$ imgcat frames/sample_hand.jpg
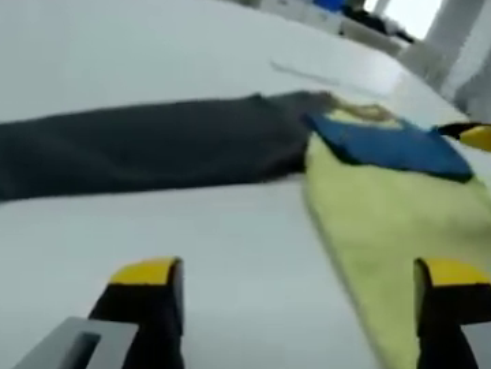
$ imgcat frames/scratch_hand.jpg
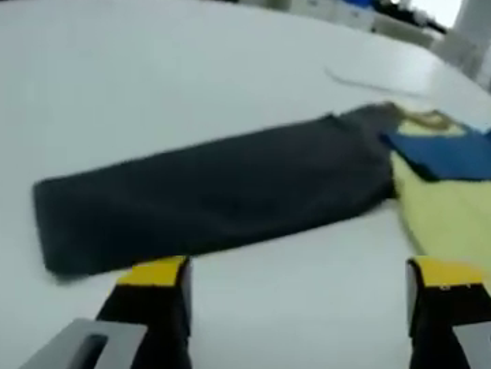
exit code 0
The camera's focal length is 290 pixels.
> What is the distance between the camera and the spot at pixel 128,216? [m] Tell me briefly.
Estimated at 0.189 m.
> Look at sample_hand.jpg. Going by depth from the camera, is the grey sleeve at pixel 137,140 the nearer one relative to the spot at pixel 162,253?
no
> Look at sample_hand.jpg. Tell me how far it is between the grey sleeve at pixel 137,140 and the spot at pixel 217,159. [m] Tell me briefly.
It comes to 0.073 m.
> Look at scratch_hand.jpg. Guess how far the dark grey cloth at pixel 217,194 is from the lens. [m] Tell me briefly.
About 0.220 m.
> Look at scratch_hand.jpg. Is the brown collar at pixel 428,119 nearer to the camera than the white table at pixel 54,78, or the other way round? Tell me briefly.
the white table
